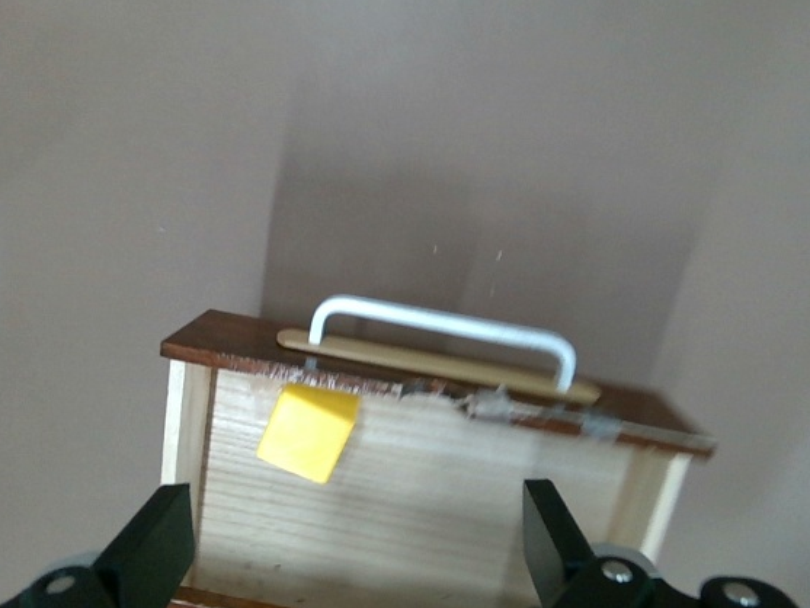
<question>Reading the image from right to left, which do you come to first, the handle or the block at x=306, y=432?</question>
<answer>The handle.</answer>
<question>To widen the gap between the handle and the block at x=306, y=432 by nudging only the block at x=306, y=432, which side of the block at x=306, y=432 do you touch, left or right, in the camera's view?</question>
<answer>Right.</answer>
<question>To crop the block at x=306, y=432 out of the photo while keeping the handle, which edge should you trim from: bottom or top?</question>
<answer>Bottom.</answer>
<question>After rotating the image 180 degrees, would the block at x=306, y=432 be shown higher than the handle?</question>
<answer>Yes.</answer>
